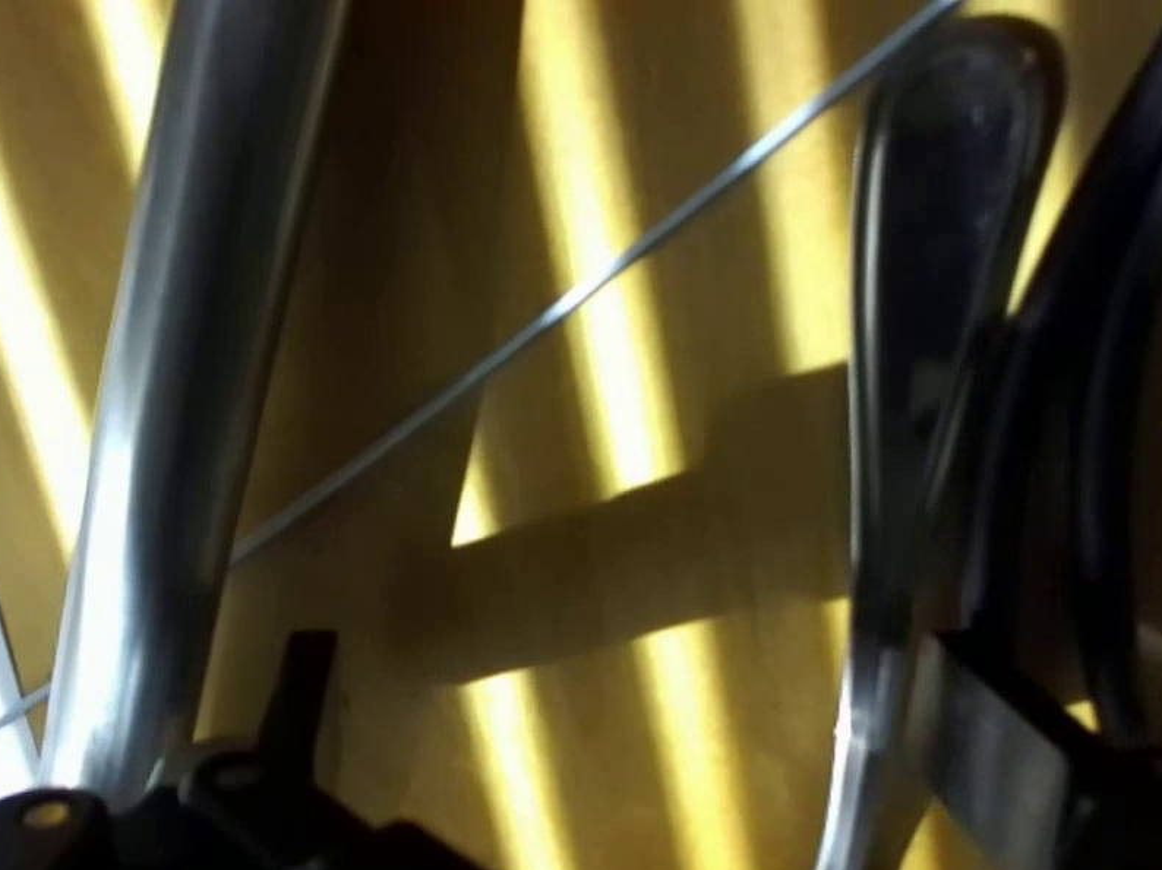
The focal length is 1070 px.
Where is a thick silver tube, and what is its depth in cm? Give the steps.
Pixel: (189, 366)
Edges: (102, 374), (261, 408)
Apparent size = √((261 − 102)² + (408 − 374)²) = 163 px
Real size ≈ 2.0 cm
Distance = focal length × real size ÷ apparent size = 1070 × 2.0 ÷ 163 = 13.1 cm
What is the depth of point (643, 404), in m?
0.156
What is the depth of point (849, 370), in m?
0.153
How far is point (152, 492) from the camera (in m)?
0.137
